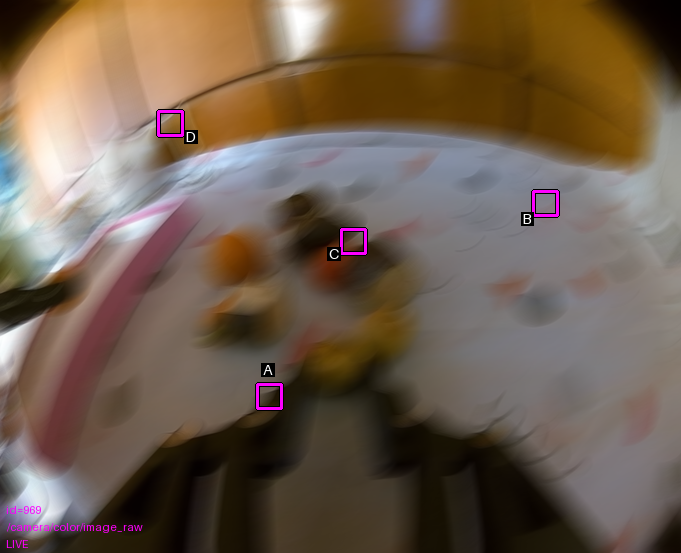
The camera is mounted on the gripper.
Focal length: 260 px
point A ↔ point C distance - 6 in
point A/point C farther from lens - point C
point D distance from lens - 15 in
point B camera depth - 8 in
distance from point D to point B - 26 in
